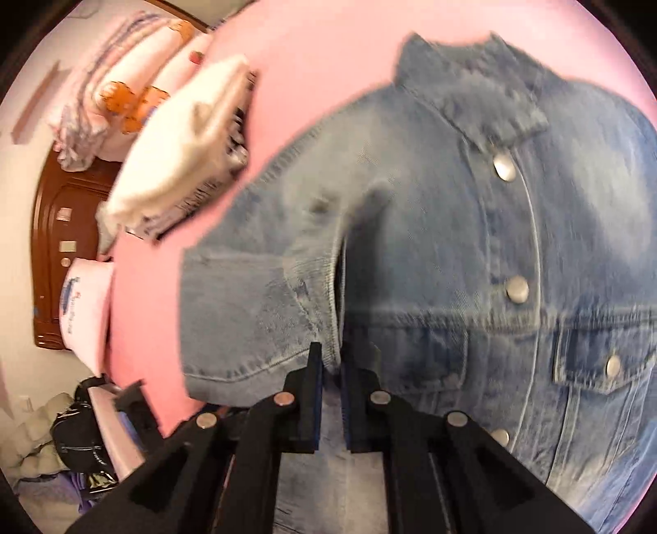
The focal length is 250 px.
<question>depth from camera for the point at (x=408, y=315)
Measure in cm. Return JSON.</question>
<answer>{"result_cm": 16.6}</answer>
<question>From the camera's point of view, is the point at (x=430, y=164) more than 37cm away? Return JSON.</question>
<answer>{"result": false}</answer>
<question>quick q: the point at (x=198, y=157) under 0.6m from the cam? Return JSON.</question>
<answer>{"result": true}</answer>
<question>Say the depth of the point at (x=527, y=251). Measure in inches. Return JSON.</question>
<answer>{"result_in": 5.0}</answer>
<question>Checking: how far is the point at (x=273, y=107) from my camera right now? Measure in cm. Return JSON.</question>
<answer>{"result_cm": 28.3}</answer>
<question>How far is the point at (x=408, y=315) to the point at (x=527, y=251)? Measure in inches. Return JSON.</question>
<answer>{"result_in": 3.8}</answer>
